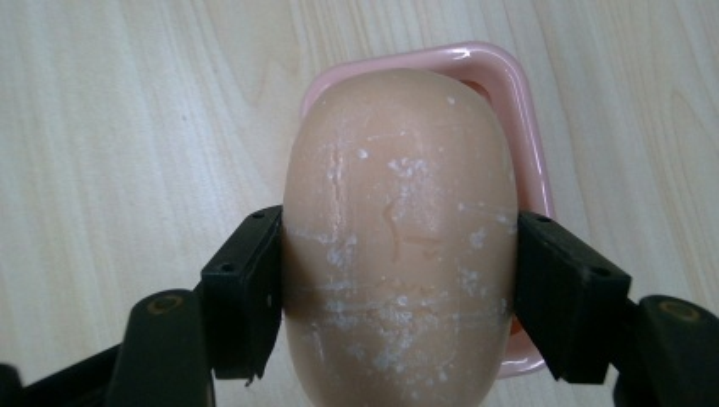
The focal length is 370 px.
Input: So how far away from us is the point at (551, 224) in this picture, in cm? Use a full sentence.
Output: From the viewpoint of this photo, the point at (551, 224) is 8.5 cm away.
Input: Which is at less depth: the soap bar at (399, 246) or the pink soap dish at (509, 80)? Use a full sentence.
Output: Between the soap bar at (399, 246) and the pink soap dish at (509, 80), the one closer to the camera is the soap bar.
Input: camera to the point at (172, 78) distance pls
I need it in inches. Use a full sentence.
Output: The camera is separated from the point at (172, 78) by 6.7 in.
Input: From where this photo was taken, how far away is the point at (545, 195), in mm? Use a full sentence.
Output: The point at (545, 195) appears at a camera distance of 135 mm.
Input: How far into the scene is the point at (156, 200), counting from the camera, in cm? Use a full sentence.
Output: The distance from the camera to the point at (156, 200) is 16.8 cm.
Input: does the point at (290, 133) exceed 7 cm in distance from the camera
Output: yes
